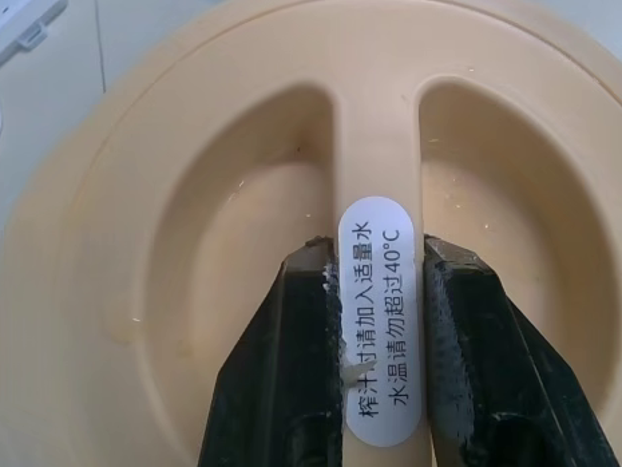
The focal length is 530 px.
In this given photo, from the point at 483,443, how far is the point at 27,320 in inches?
3.34

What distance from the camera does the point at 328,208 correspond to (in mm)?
111

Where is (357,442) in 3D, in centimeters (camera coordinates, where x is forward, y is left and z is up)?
(8.6, -0.8, -3.4)

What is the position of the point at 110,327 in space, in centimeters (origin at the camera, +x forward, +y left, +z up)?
(10.0, 3.7, -1.7)

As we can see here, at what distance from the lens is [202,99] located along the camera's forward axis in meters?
0.108

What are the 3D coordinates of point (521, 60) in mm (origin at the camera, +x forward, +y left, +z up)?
(108, -44, 36)

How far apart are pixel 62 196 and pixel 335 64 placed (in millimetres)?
61

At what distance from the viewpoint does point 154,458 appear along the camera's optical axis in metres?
0.096

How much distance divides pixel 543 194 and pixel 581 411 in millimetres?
59

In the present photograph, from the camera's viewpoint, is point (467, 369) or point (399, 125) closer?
point (467, 369)

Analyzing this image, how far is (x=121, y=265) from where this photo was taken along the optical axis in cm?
10.1

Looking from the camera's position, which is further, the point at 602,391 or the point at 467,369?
the point at 602,391

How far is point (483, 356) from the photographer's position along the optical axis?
0.220ft

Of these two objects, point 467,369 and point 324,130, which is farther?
point 324,130

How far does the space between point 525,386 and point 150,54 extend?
97 mm

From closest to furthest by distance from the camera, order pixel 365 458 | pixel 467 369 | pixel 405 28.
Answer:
pixel 467 369 < pixel 365 458 < pixel 405 28

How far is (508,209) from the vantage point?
0.115m

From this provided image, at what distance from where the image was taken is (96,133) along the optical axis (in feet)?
0.359

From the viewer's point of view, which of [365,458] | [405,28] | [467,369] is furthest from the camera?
[405,28]

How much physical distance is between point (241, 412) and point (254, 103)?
0.064 metres

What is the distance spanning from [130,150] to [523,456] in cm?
8.8

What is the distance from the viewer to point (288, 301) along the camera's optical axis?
7.6cm

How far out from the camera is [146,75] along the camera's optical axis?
11.1 cm
